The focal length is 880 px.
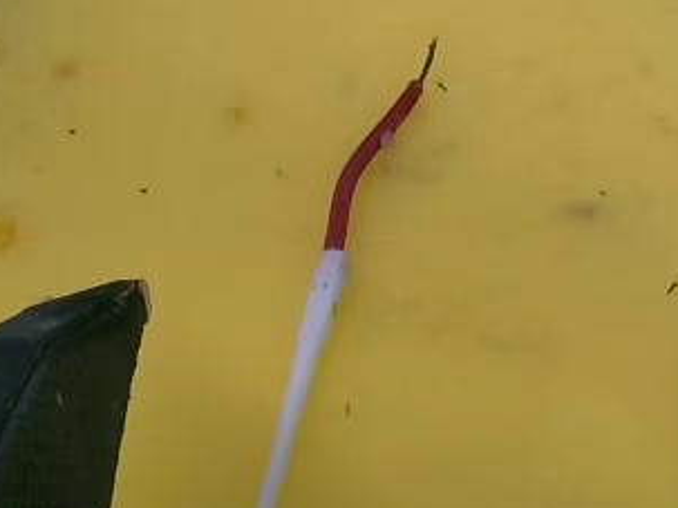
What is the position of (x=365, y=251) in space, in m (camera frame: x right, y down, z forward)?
(0.004, 0.000, 0.140)

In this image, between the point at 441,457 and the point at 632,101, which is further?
the point at 632,101

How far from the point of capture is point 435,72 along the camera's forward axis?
0.16 m

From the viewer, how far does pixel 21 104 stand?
15.7cm

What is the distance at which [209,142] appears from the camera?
151mm

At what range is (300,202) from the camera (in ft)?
0.47

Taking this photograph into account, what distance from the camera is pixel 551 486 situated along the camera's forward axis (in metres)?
0.12

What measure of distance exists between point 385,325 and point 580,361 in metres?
0.03

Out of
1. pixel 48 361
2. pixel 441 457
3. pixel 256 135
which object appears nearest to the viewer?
pixel 48 361

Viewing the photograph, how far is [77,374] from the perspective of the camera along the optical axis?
83mm

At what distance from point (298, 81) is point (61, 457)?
9.5 cm

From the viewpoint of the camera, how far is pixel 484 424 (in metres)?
0.13

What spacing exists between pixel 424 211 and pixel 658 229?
0.04 metres

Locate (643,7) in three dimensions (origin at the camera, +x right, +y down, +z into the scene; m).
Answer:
(0.060, -0.048, 0.167)

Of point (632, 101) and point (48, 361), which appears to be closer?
point (48, 361)

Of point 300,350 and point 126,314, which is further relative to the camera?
point 300,350

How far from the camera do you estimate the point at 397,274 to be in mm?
138

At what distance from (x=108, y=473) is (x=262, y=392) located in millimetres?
38

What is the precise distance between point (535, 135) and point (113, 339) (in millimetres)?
88

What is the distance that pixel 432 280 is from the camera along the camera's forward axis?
5.41 inches

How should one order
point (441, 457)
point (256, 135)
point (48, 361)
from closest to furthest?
point (48, 361), point (441, 457), point (256, 135)

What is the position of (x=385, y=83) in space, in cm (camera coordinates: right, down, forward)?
(0.9, -3.1, 15.7)

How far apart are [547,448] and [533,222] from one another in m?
0.04
